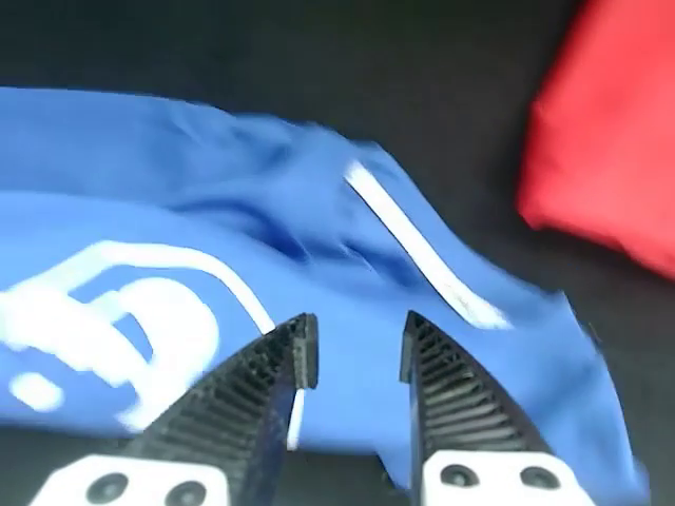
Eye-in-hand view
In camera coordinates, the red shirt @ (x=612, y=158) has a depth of 19.4 cm.
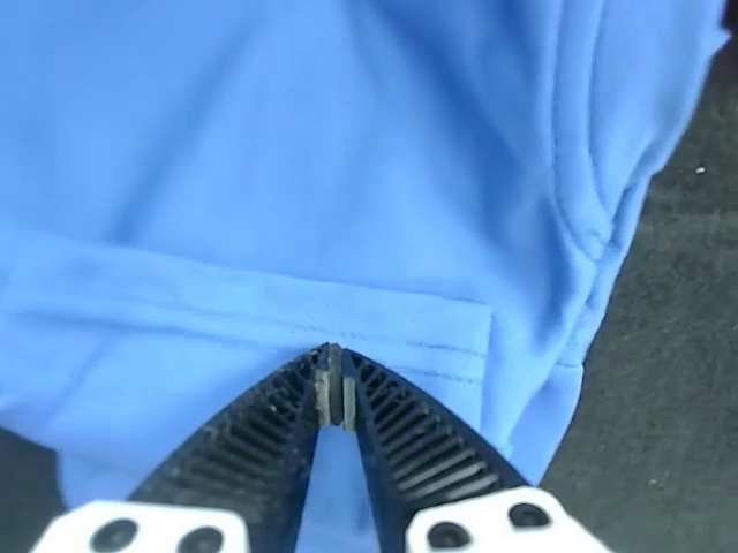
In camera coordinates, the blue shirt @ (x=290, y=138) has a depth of 12.5 cm.
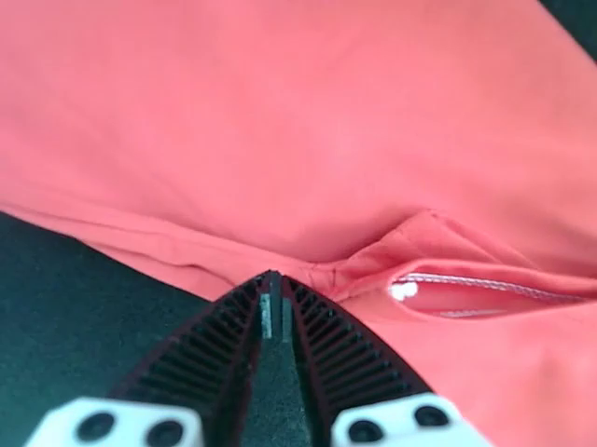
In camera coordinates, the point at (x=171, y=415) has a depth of 7.6 cm.
